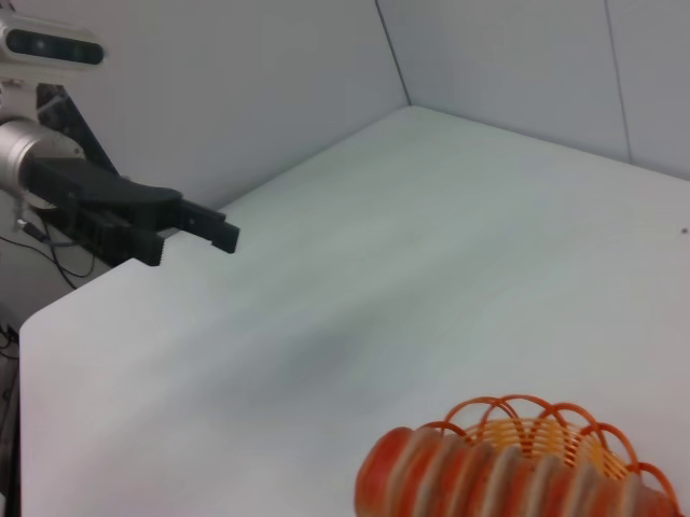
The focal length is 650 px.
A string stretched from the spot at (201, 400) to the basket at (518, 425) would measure 28 cm.
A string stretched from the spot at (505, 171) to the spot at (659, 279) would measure 24 cm.
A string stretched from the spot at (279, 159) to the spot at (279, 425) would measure 49 cm.
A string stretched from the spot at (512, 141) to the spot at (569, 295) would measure 29 cm.
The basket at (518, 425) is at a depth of 37 cm.
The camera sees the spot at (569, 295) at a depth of 48 cm.
